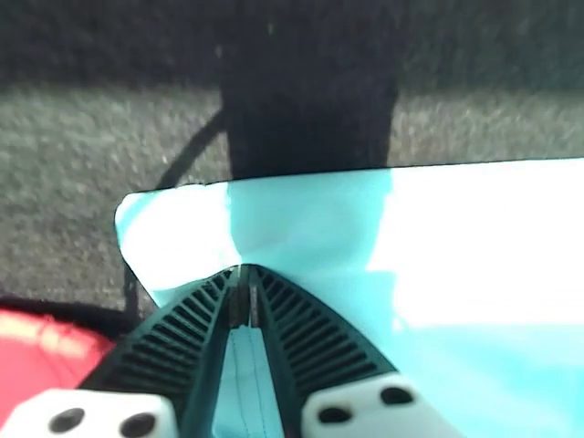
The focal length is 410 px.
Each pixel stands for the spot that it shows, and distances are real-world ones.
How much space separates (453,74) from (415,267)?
0.060 meters

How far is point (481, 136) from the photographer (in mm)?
112

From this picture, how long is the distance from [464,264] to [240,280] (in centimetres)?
7.1

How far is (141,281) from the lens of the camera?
0.136m

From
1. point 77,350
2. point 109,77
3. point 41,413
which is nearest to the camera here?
point 41,413

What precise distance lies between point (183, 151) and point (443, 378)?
12.0 cm

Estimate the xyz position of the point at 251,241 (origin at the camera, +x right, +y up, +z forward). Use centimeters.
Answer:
(-1.0, -0.9, 12.8)

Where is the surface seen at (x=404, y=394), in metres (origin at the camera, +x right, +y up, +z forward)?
(0.023, -0.034, 0.078)

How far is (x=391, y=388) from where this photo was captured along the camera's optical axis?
0.079 m

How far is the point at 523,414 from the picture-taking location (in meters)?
0.157

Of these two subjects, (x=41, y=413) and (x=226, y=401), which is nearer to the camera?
(x=41, y=413)

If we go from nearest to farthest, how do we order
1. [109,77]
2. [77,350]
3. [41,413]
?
[41,413]
[109,77]
[77,350]

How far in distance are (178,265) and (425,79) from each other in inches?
3.51

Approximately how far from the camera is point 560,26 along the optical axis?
0.096 meters

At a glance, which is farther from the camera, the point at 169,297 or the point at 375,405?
the point at 169,297

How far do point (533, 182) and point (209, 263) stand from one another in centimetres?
9.9

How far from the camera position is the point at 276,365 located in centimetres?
9.4

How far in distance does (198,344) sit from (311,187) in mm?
54

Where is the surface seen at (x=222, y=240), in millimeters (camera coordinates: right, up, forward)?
(-19, -8, 128)

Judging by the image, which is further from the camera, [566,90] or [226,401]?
[226,401]

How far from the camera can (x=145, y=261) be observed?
13.1 centimetres

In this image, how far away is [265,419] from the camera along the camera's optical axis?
153 millimetres

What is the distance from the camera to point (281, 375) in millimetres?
88
